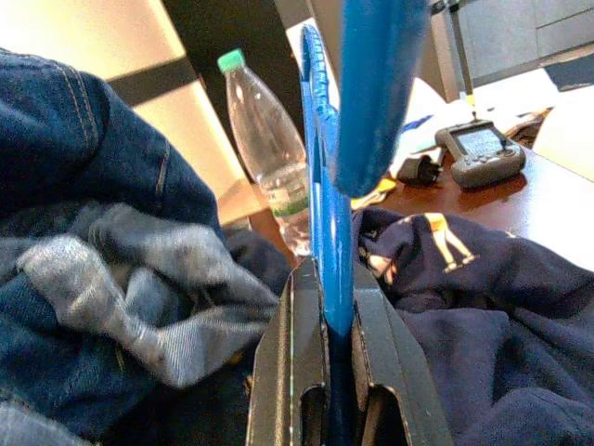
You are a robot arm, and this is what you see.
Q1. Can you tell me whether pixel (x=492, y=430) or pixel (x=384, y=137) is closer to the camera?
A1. pixel (x=384, y=137)

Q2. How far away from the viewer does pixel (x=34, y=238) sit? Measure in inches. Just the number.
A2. 7.2

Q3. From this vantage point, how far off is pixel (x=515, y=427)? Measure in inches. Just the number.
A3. 5.9

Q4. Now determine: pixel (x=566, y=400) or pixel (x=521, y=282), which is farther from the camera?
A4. pixel (x=521, y=282)

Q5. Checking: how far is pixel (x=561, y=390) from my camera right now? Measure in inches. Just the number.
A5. 6.9

